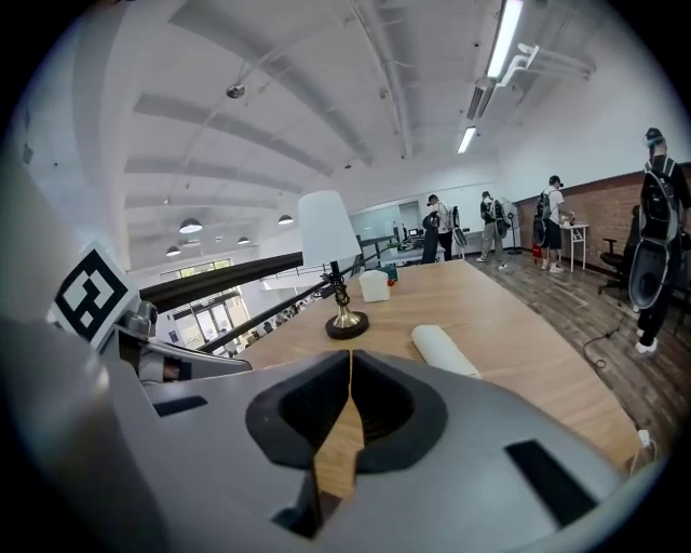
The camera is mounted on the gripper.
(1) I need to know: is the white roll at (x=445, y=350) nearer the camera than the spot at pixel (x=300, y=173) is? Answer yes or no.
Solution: yes
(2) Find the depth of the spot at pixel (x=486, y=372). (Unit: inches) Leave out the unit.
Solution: 7.8
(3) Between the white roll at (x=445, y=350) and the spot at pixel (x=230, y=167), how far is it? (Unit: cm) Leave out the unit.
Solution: 536.6
